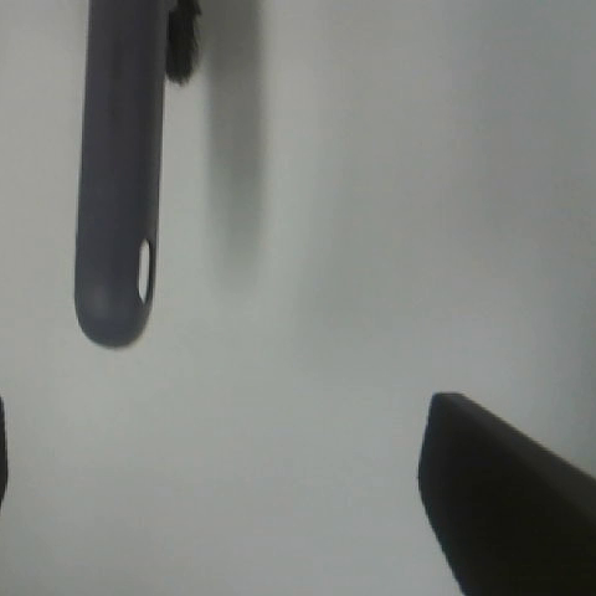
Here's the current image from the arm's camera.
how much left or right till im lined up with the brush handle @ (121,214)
Around 0.030 meters to the left.
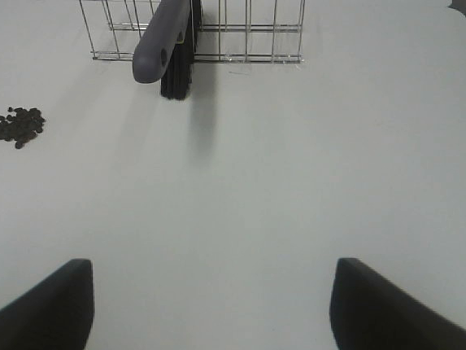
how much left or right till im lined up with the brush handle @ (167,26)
Around 0.033 meters to the left.
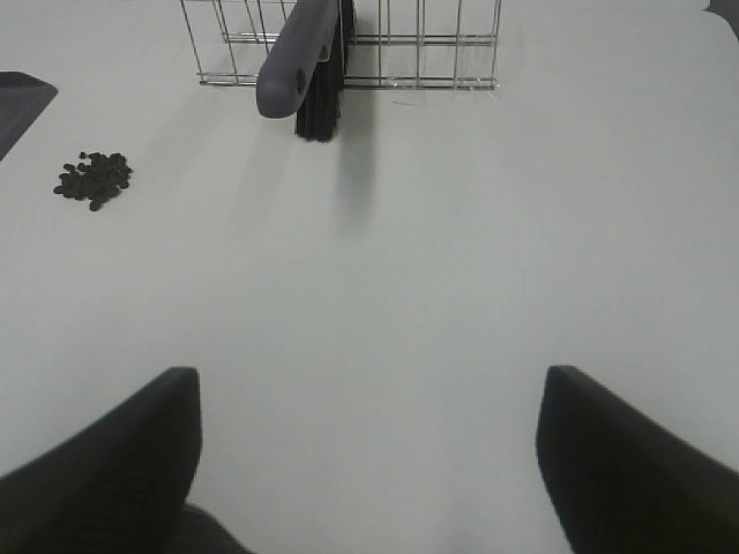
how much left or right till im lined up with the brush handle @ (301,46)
Around 0.035 meters to the left.
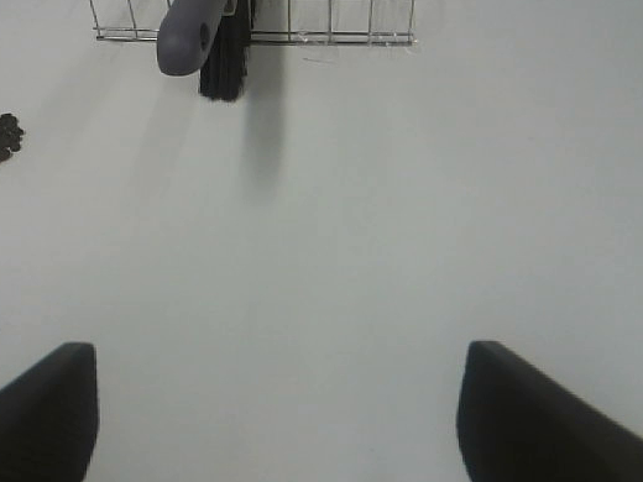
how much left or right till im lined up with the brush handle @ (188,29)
Around 0.042 meters to the left.
